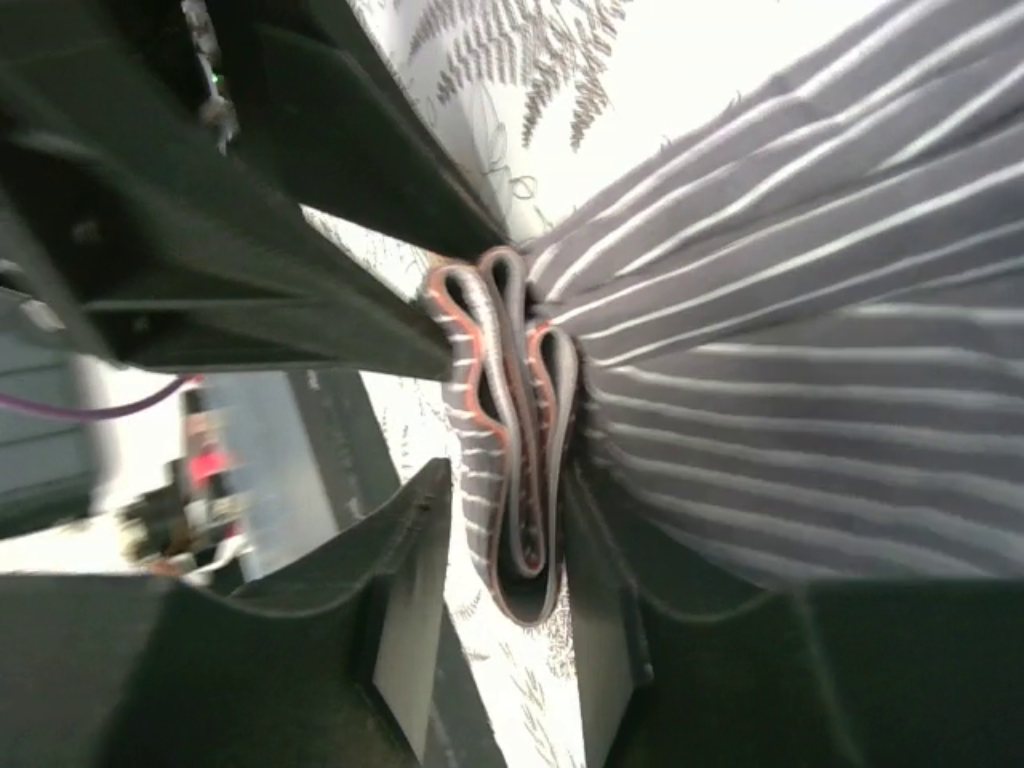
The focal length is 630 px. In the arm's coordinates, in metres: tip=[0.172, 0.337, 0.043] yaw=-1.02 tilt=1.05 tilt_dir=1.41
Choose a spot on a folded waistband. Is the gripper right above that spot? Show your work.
Folded waistband: pixel (512, 464)
Where the gripper would land: (506, 471)
Error right in the picture ≈ 0.007 m
Error up in the picture ≈ 0.004 m
Picture right, in the arm's axes = (cos(yaw), sin(yaw)) = (cos(-1.02), sin(-1.02)) = (0.523, -0.852)
Picture up, in the arm's axes = (-sin(yaw), cos(yaw)) = (0.852, 0.523)
Move = error right × picture right + error up × picture up = 0.007 × (0.523, -0.852) + 0.004 × (0.852, 0.523) = (0.007, -0.004) m
Target = tip + move = (0.172, 0.337) + (0.007, -0.004) = (0.179, 0.333) m
Distance to move = √(0.007² + (-0.004)²) = 0.008 m
Lined up (within 0.02 m)? 0.008 < 0.02, so yes
